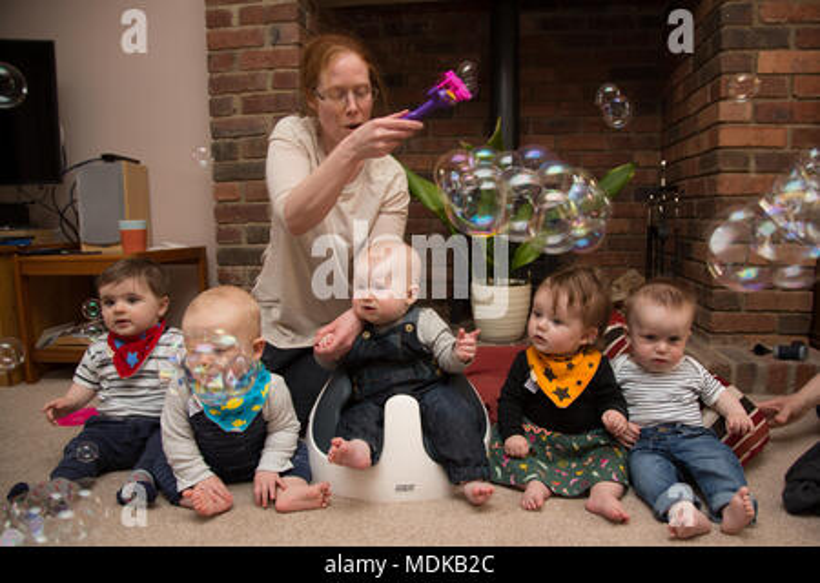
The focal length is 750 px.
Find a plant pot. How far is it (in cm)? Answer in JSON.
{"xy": [502, 308], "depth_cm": 245.3}
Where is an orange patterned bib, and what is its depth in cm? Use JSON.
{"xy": [563, 374], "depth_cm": 165.1}
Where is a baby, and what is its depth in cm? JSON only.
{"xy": [407, 370], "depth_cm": 164.0}
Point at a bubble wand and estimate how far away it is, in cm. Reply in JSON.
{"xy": [449, 92], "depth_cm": 150.7}
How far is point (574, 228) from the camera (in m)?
1.755
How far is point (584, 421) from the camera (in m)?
1.638
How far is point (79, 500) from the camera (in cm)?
138.1
